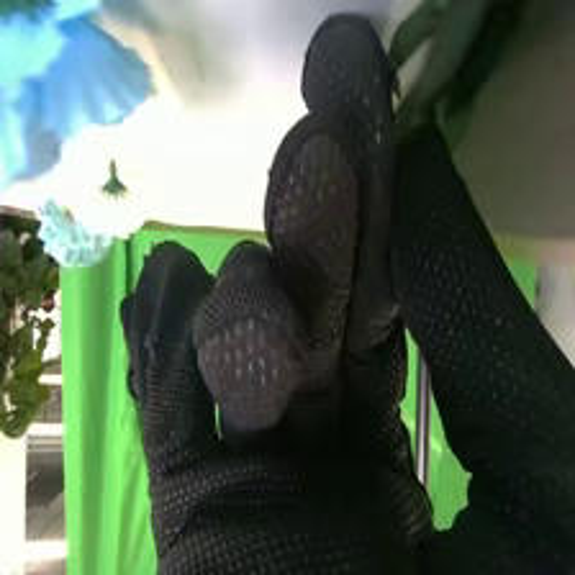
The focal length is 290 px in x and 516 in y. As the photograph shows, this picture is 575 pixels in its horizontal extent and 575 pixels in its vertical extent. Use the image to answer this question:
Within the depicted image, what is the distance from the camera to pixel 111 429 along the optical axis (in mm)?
1165

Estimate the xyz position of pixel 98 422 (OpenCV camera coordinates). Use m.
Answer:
(-0.774, 0.311, 1.162)

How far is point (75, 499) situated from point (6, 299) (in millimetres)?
1685

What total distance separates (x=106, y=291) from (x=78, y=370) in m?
0.206

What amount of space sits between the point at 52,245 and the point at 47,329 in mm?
2905

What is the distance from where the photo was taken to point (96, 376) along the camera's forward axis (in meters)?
1.157

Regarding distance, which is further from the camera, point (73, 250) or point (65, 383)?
point (65, 383)

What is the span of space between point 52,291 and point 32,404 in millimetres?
529

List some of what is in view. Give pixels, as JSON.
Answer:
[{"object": "dark green leafy stem", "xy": [468, 57]}, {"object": "white flower", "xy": [119, 204]}]

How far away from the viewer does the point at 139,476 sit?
1163 mm

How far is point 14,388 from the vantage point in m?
2.282

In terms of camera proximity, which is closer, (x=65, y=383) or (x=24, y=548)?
(x=65, y=383)

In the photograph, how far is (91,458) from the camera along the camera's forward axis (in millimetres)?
1158

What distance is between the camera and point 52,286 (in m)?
2.377

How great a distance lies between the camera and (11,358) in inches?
88.98

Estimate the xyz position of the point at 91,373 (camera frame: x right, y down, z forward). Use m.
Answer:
(-0.799, 0.199, 1.153)

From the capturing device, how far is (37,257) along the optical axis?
2.242 metres
